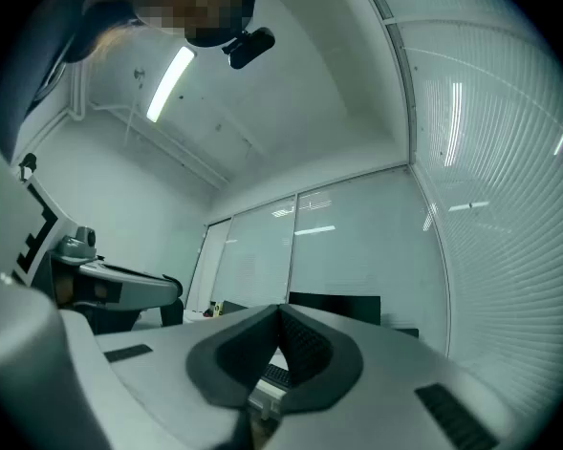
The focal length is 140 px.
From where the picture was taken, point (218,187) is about 330 cm away.
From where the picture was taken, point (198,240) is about 274 cm away.
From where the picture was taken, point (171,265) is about 217 cm away.
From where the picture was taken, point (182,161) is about 260 cm away.
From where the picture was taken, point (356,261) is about 104 cm away.
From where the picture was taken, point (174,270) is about 218 cm away.
